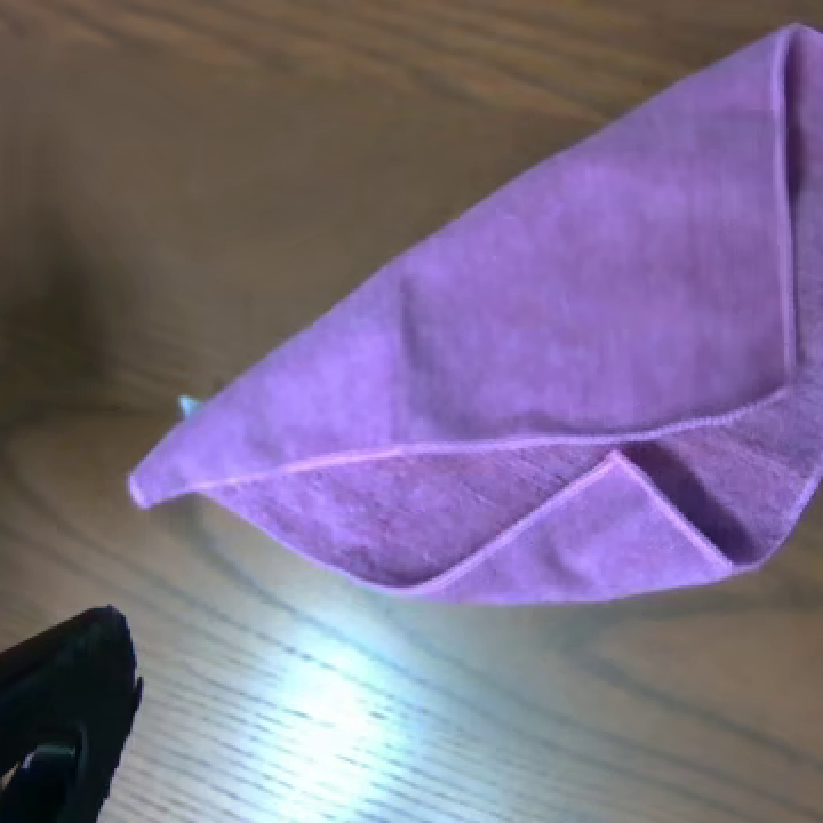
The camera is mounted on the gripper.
Question: left or right for the cloth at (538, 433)
Tell me briefly.
Answer: From what I can see, right.

Question: Tell me how much farther the gripper must advance to line up with the cloth. (Unit: inches) A rough figure will do. Answer in a sentence.
Answer: It's 8in.

